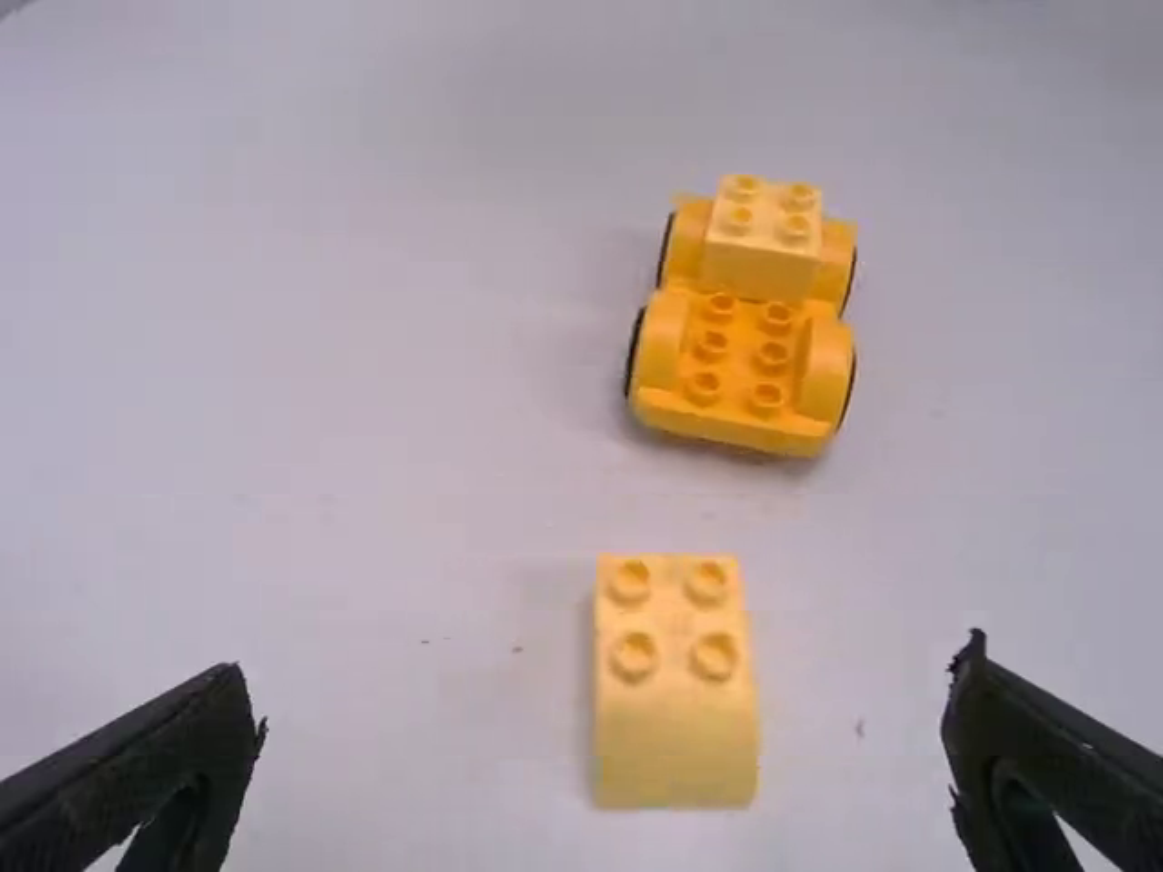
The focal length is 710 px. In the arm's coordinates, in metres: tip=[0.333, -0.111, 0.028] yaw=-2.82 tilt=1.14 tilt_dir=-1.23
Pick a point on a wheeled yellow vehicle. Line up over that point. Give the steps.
Wheeled yellow vehicle: pixel (749, 326)
Spot straight below the gripper: (617, 812)
Gap right in the image: about 0.041 m
Gap up in the image: about 0.121 m
Image right, in the arm's axes = (cos(yaw), sin(yaw)) = (cos(-2.82), sin(-2.82)) = (-0.949, -0.316)
Image up, in the arm's axes = (-sin(yaw), cos(yaw)) = (0.316, -0.949)
Move = gap right * image right + gap up * image up = 0.041 * (-0.949, -0.316) + 0.121 * (0.316, -0.949) = (-0.001, -0.128) m
Target = tip + move = (0.333, -0.111) + (-0.001, -0.128) = (0.332, -0.239) m
Length of the move = sqrt((-0.001)^2 + (-0.128)^2) = 0.128 m
Lined up already (within 0.02 m)? 0.128 >= 0.02, so no
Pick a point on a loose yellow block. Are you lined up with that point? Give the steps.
Loose yellow block: pixel (673, 682)
Spot straight below the gripper: (617, 812)
Gap right in the image: about 0.012 m
Gap up in the image: about 0.020 m
Image right, in the arm's axes = (cos(yaw), sin(yaw)) = (cos(-2.82), sin(-2.82)) = (-0.949, -0.316)
Image up, in the arm's axes = (-sin(yaw), cos(yaw)) = (0.316, -0.949)
Move = gap right * image right + gap up * image up = 0.012 * (-0.949, -0.316) + 0.020 * (0.316, -0.949) = (-0.005, -0.023) m
Target = tip + move = (0.333, -0.111) + (-0.005, -0.023) = (0.328, -0.134) m
Length of the move = sqrt((-0.005)^2 + (-0.023)^2) = 0.024 m
Lined up (within 0.02 m)? 0.024 >= 0.02, so no
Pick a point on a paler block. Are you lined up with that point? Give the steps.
Paler block: pixel (764, 246)
Spot straight below the gripper: (617, 812)
Gap right in the image: about 0.046 m
Gap up in the image: about 0.137 m
Image right, in the arm's axes = (cos(yaw), sin(yaw)) = (cos(-2.82), sin(-2.82)) = (-0.949, -0.316)
Image up, in the arm's axes = (-sin(yaw), cos(yaw)) = (0.316, -0.949)
Move = gap right * image right + gap up * image up = 0.046 * (-0.949, -0.316) + 0.137 * (0.316, -0.949) = (0.000, -0.145) m
Target = tip + move = (0.333, -0.111) + (0.000, -0.145) = (0.333, -0.256) m
Length of the move = sqrt(0.000^2 + (-0.145)^2) = 0.145 m
Lined up (within 0.02 m)? 0.145 >= 0.02, so no
